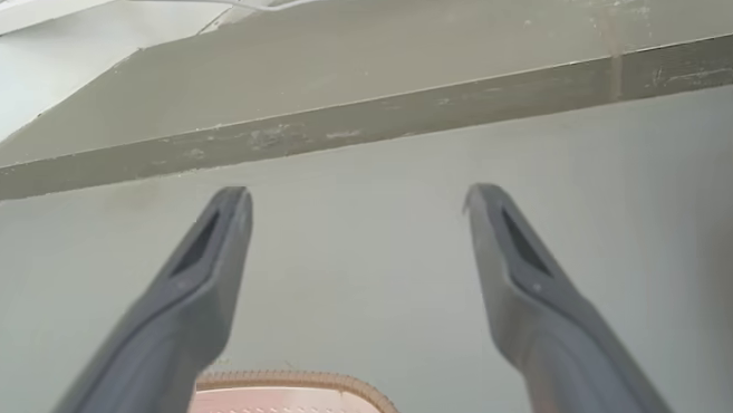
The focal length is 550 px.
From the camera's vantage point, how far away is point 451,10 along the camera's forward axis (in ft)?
2.402

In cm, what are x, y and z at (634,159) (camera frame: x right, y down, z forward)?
(28.5, -5.1, 59.2)

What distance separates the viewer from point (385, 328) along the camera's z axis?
0.561m

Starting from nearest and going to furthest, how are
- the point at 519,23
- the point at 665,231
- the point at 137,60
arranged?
1. the point at 665,231
2. the point at 519,23
3. the point at 137,60

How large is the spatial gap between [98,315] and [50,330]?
0.072 meters

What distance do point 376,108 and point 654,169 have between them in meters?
0.314

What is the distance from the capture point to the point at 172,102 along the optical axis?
80.5cm

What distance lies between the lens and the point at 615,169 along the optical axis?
59.2 centimetres

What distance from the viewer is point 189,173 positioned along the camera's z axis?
80.0cm

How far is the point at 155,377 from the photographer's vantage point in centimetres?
6.9

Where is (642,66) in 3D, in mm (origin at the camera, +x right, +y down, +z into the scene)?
(304, -155, 602)

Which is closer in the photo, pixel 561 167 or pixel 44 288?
pixel 561 167

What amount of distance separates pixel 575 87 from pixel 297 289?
1.286 feet

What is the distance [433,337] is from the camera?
21.27 inches

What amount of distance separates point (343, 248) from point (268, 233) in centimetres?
10.7

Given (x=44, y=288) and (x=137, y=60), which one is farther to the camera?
(x=137, y=60)

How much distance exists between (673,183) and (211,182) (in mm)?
569

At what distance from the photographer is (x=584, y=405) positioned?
0.231ft

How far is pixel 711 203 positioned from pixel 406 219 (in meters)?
0.300

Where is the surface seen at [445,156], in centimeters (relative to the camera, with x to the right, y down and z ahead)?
(9.7, -6.1, 67.0)

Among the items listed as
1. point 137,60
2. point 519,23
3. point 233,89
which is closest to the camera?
point 519,23

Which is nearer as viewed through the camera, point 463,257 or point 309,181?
point 463,257

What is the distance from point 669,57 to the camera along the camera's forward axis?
59.0 cm
